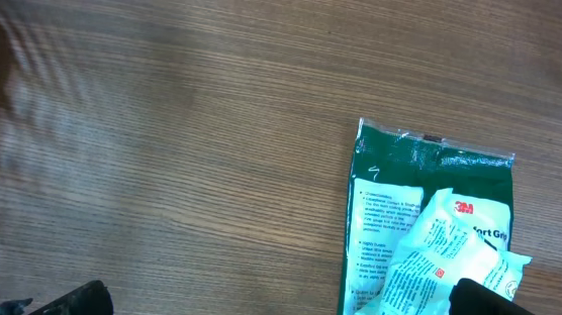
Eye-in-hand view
Tell me whether the green packet is left or right of the end effector.
=> right
What's the approach-axis offset to the green packet from the fingertips?
=> 160 mm
